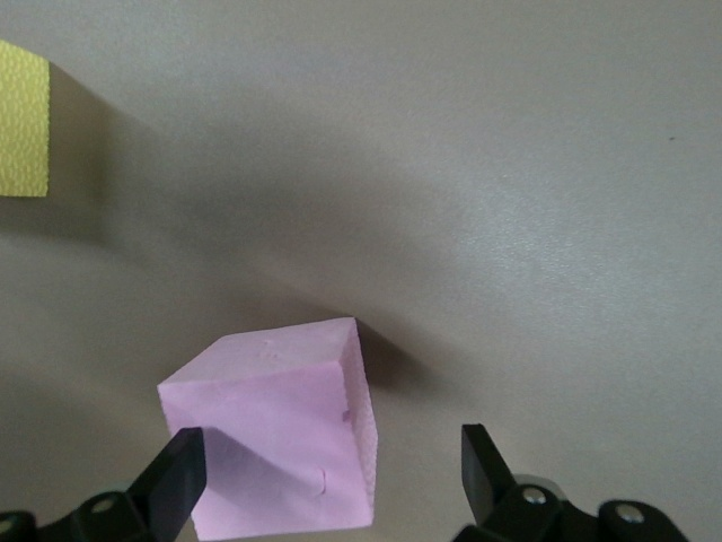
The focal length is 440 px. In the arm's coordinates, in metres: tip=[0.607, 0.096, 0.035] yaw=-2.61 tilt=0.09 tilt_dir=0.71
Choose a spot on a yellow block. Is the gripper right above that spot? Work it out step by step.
Yellow block: pixel (21, 119)
Where the gripper would land: (334, 431)
Error right in the image ≈ -0.134 m
Error up in the image ≈ 0.122 m
Image right, in the arm's axes = (cos(yaw), sin(yaw)) = (cos(-2.61), sin(-2.61)) = (-0.862, -0.507)
Image up, in the arm's axes = (-sin(yaw), cos(yaw)) = (0.507, -0.862)
Move = error right × image right + error up × image up = -0.134 × (-0.862, -0.507) + 0.122 × (0.507, -0.862) = (0.177, -0.037) m
Target = tip + move = (0.607, 0.096) + (0.177, -0.037) = (0.784, 0.059) m
Distance to move = √(0.177² + (-0.037)²) = 0.181 m
Lined up (within 0.02 m)? 0.181 ≥ 0.02, so no
